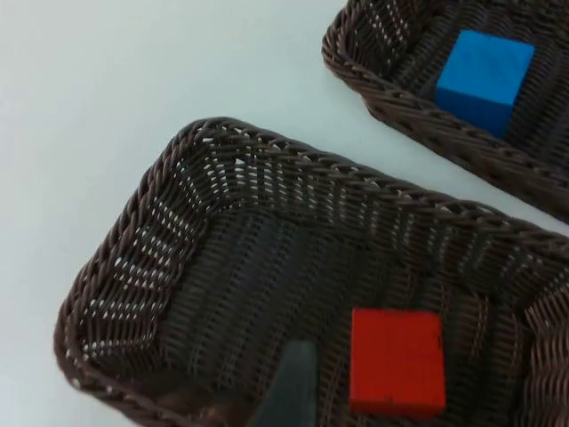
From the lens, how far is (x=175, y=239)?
1.205 feet

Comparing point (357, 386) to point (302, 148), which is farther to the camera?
point (302, 148)

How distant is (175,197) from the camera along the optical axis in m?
0.362

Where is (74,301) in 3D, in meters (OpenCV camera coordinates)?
(-0.122, 0.042, 0.318)

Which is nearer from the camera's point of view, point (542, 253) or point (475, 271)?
point (542, 253)

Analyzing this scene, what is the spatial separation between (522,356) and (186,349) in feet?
0.894

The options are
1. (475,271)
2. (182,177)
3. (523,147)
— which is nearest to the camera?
(475,271)

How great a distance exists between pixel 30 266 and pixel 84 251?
40mm

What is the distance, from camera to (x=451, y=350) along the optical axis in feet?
1.088

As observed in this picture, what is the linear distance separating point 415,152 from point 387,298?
0.399 ft

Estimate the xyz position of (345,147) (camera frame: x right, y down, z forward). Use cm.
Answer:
(4.8, -6.3, 41.7)

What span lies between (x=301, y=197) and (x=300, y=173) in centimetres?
2.1

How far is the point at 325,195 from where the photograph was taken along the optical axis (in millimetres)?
353

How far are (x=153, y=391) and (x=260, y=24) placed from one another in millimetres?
322

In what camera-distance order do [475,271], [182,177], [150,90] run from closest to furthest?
[475,271], [182,177], [150,90]

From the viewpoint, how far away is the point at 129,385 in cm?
30.1

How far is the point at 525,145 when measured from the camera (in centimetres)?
38.6

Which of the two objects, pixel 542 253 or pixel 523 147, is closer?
pixel 542 253

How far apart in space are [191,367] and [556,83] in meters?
0.332

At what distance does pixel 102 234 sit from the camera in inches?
15.96

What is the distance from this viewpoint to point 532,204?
37.4cm

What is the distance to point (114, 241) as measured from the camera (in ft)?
1.089

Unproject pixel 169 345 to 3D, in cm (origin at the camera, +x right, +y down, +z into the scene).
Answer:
(-7.4, 7.5, 35.2)
